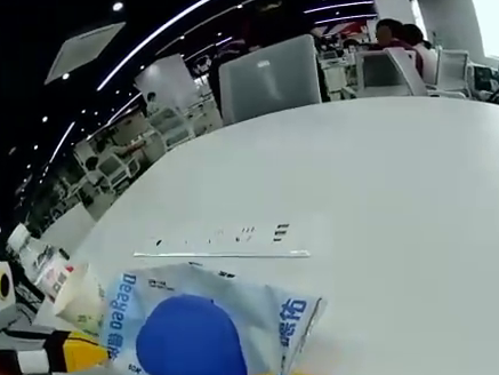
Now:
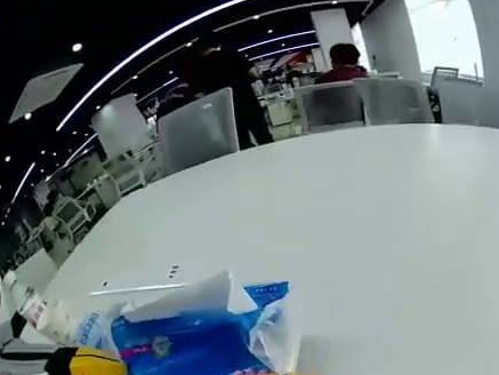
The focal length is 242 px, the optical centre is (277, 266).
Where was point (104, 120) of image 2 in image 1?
[149, 79]
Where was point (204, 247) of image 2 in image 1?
[321, 203]
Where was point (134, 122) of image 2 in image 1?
[181, 82]
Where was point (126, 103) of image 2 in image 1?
[173, 62]
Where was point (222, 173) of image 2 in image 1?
[309, 122]
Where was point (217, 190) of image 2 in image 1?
[311, 138]
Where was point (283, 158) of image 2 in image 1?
[386, 115]
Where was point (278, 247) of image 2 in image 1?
[435, 218]
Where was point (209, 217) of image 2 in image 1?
[313, 167]
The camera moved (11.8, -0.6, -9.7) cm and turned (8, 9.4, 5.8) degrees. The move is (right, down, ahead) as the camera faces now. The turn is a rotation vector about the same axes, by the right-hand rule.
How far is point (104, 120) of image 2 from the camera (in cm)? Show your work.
Match in image 1: (149, 79)
Lens distortion: too large to triangulate
Depth by eye ~ 363.7 cm
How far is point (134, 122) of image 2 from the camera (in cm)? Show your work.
Match in image 1: (181, 82)
Lens distortion: too large to triangulate
Depth by eye ~ 398.1 cm
